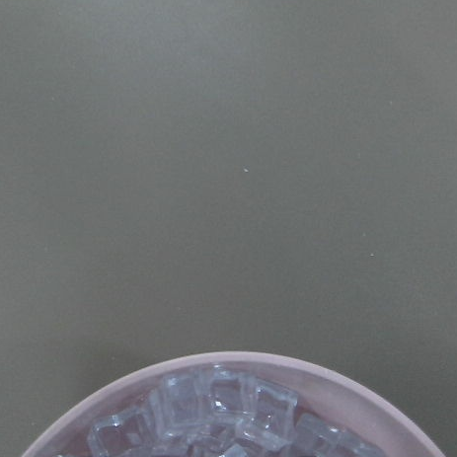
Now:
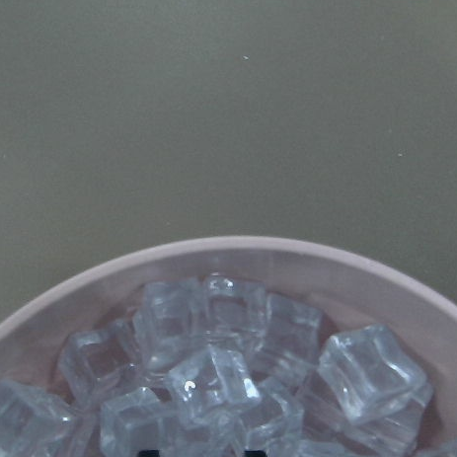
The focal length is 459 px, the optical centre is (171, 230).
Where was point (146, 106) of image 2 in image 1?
[163, 206]
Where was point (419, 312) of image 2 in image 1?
[367, 406]
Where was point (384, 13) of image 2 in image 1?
[360, 134]
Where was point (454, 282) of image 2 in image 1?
[413, 362]
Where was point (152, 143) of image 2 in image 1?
[167, 238]
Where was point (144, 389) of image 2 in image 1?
[158, 452]
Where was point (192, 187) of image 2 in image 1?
[199, 275]
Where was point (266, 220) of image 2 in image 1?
[259, 305]
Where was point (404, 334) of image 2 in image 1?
[359, 418]
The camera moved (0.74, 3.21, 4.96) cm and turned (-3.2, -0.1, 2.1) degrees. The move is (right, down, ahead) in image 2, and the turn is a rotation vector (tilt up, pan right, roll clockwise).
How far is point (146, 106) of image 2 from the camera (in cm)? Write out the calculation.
Same point in image 1: (163, 206)
Lens distortion: small
Corrected for the turn = (163, 206) rotated by (3.2, 0.1, -2.1) degrees = (162, 180)
Shift in y = 180 − 106 = 74 px
Pixels from centre = 180 − 230 = -50 px
Depth = (focal length × move down − pixels from centre × move ahead) / shift = (459 × 3.21 − (-50) × 4.96) / 74 = (1473.39 − (-248)) / 74 = 1721.39 / 74 = 23.3 cm
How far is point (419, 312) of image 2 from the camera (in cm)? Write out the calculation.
Same point in image 1: (367, 406)
Lens distortion: small
Corrected for the turn = (367, 406) rotated by (3.2, 0.1, -2.1) degrees = (370, 370)
Shift in y = 370 − 312 = 58 px
Pixels from centre = 370 − 230 = 140 px
Depth = (focal length × move down − pixels from centre × move ahead) / shift = (459 × 3.21 − 140 × 4.96) / 58 = (1473.39 − 694.4) / 58 = 778.99 / 58 = 13.4 cm
